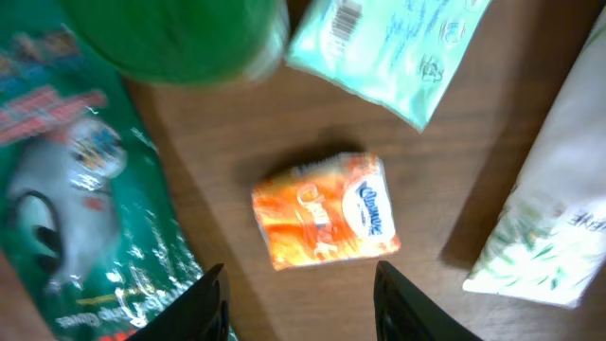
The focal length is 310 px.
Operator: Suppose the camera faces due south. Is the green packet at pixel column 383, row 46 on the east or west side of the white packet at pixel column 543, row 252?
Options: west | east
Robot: east
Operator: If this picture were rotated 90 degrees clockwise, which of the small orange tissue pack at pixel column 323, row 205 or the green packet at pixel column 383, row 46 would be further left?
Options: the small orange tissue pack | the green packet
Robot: the small orange tissue pack
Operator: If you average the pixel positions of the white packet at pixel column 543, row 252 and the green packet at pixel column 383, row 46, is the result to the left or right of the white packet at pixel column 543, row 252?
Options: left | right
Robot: left
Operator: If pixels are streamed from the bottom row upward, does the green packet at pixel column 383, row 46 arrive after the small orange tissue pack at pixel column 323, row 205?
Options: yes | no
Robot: yes
